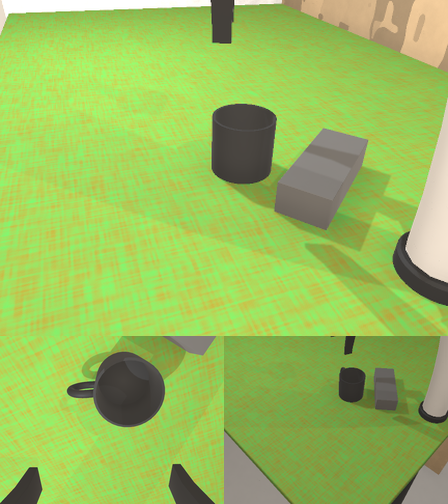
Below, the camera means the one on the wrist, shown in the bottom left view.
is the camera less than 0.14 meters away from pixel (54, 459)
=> Nope
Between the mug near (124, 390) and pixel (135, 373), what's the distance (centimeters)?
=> 3.0 centimeters
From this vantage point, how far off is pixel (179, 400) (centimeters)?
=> Looks like 29.9 centimeters.
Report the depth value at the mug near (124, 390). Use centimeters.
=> Estimated at 28.5 centimeters.
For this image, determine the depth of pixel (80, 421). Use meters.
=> Close to 0.309 meters.
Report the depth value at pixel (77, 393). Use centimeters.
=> I'd estimate 21.9 centimeters.
